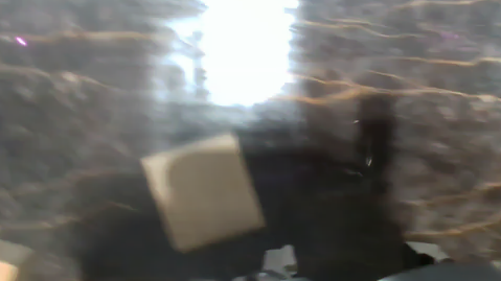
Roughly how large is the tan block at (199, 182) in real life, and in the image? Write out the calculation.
Real size: about 5.9 cm
Opposite edges: (188, 145), (218, 240)
Apparent size = sqrt((218 - 188)^2 + (240 - 145)^2) = 100 px
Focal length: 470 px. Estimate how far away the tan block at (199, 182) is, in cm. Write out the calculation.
Depth = focal length * real size / apparent size = 470 * 5.9 / 100 = 27.7 cm
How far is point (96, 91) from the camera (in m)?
0.27
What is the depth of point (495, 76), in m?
0.28
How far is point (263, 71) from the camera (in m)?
0.27
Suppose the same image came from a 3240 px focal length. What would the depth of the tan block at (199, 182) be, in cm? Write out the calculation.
Depth = focal length * real size / apparent size = 3240 * 5.9 / 100 = 191.2 cm
